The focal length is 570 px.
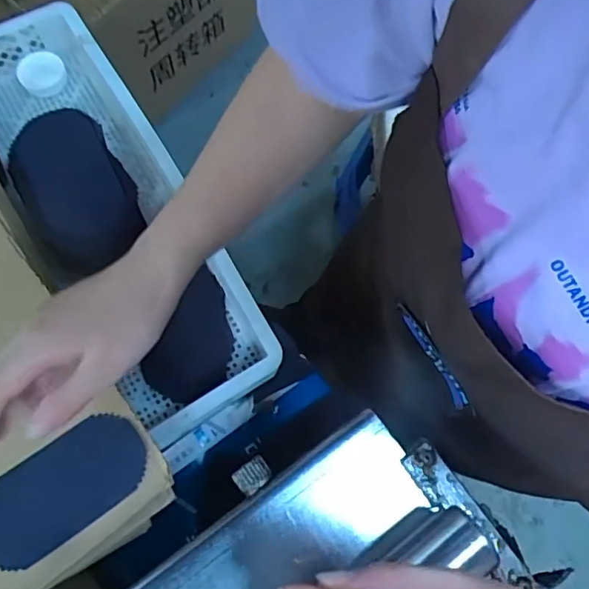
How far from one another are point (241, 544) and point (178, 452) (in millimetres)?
227

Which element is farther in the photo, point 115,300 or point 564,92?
point 115,300

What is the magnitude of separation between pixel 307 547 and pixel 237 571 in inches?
1.71

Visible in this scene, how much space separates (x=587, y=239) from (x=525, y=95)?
59 mm

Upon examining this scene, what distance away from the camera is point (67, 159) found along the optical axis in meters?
0.508

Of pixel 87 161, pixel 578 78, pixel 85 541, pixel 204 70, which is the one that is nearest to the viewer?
pixel 578 78

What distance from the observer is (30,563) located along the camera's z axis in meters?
0.407

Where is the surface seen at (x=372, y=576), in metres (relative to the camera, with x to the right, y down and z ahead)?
(0.033, 0.119, 0.240)

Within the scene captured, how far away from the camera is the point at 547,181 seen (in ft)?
0.704

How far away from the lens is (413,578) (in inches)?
9.47

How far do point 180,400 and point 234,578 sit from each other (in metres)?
0.216

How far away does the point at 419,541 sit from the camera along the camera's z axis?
32.4 centimetres

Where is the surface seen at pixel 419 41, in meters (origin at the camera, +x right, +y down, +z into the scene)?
(0.061, -0.123, 0.275)

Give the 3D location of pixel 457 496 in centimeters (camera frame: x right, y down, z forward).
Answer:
(10.2, 12.7, 35.6)

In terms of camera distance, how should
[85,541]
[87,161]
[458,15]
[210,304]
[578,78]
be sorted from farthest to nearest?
1. [210,304]
2. [87,161]
3. [85,541]
4. [458,15]
5. [578,78]

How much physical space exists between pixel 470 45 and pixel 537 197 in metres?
0.067

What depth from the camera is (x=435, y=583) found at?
240 mm

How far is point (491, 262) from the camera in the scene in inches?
9.93

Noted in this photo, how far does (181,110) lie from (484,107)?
1280 mm

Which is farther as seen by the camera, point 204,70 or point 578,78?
point 204,70

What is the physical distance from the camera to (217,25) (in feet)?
4.380

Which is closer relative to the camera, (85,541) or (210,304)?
(85,541)

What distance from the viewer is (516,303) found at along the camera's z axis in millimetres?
248
